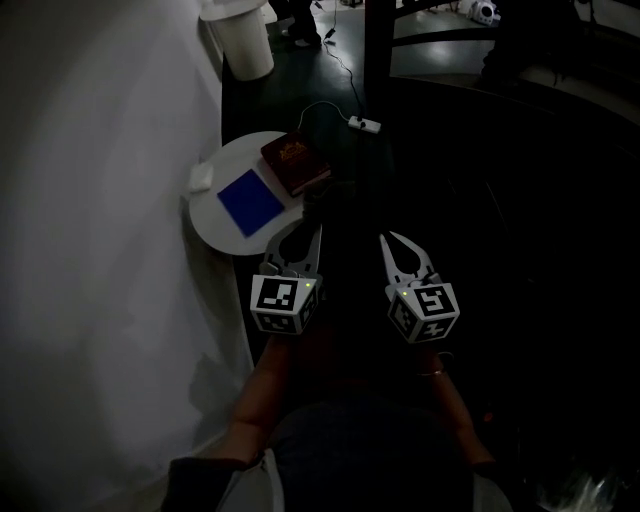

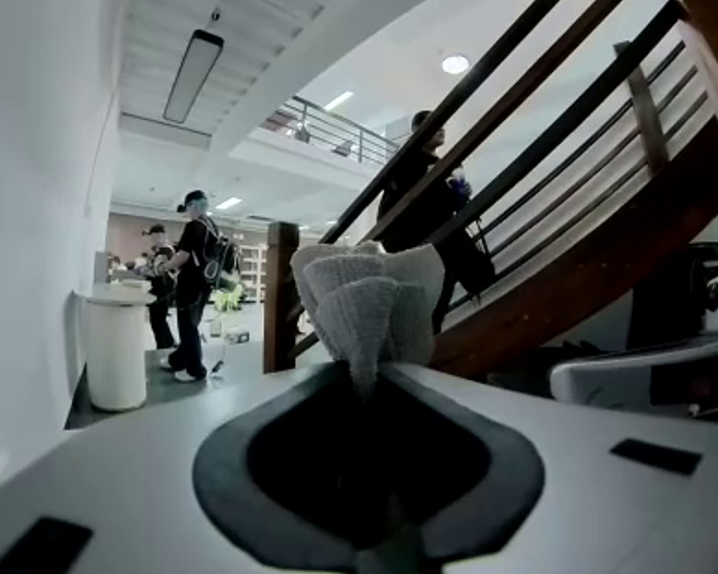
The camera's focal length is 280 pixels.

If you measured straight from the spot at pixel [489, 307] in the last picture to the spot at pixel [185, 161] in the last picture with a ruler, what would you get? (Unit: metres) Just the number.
4.17
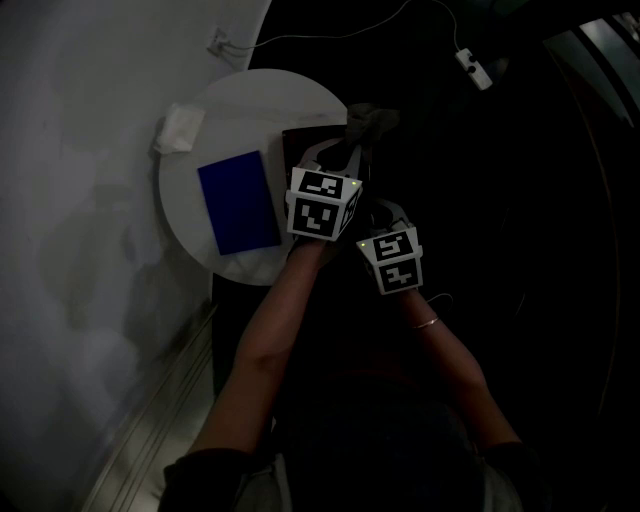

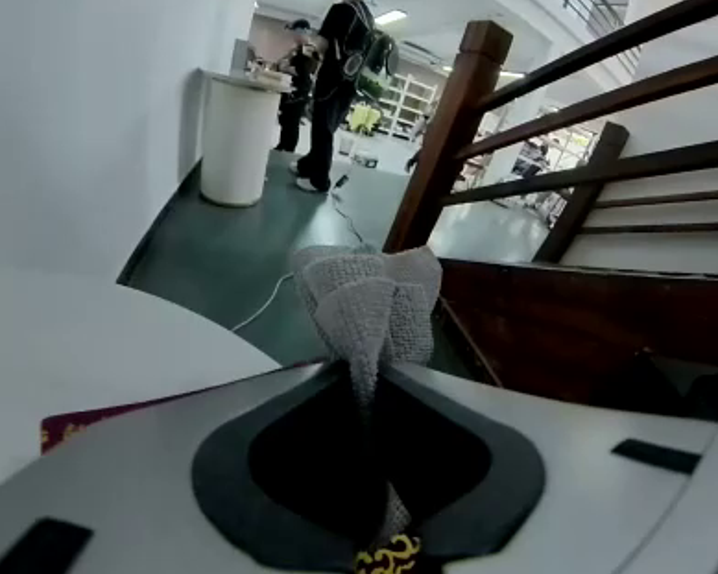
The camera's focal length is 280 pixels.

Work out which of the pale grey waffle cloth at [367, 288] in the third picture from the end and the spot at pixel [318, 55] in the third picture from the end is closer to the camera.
pale grey waffle cloth at [367, 288] in the third picture from the end
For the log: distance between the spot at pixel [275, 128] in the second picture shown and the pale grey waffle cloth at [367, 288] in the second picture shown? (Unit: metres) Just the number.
4.35
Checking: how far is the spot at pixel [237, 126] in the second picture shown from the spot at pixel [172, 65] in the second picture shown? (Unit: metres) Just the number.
0.95
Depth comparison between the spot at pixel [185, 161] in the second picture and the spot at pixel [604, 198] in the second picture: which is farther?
spot at pixel [185, 161] in the second picture
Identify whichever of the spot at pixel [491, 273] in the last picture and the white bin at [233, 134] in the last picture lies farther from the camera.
white bin at [233, 134] in the last picture
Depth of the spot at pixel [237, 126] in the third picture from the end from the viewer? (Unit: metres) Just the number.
2.46
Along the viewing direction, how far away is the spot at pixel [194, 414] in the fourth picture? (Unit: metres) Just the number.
0.07
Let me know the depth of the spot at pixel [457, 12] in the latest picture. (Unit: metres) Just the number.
2.48
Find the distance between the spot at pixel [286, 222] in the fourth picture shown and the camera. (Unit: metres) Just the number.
1.59
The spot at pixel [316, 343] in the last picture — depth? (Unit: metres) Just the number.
1.02
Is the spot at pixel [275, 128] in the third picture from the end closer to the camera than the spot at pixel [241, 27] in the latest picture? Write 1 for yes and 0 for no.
0
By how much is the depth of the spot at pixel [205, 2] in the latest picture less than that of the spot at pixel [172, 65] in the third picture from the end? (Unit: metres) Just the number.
0.70
